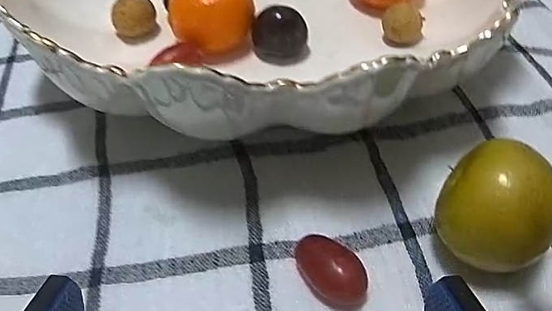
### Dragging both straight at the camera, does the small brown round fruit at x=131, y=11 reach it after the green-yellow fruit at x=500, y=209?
yes

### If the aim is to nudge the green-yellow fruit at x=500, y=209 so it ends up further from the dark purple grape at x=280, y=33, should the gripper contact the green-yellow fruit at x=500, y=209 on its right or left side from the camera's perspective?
left

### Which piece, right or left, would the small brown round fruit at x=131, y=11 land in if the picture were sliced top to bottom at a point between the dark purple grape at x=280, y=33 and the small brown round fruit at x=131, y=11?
left

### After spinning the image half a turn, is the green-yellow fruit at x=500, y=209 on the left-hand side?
yes

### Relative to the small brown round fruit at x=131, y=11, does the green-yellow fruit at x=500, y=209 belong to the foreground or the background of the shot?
the foreground

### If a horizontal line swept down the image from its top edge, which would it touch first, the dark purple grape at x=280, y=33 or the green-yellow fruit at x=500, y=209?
the dark purple grape

